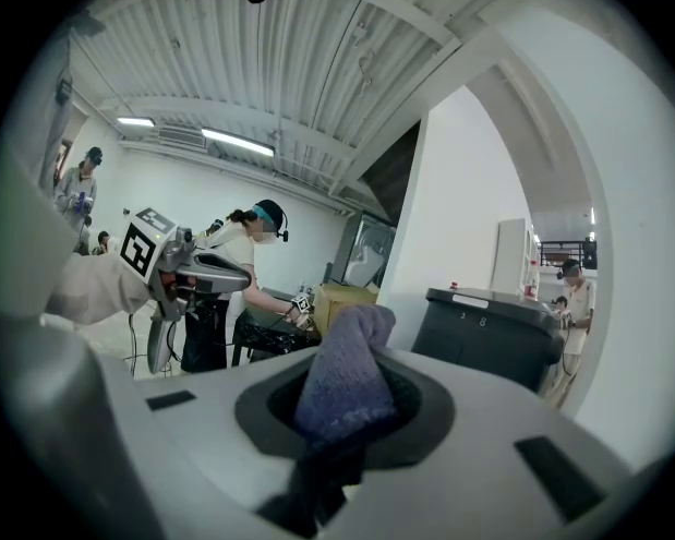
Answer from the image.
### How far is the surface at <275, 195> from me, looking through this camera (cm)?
Roughly 328.4 centimeters

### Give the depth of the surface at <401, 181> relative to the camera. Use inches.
Roughly 77.9 inches

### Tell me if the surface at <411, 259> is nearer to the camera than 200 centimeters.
Yes

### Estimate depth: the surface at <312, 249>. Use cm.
Roughly 358.5 centimeters

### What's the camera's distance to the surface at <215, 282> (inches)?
Roughly 8.0 inches

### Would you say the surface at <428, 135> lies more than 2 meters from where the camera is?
No

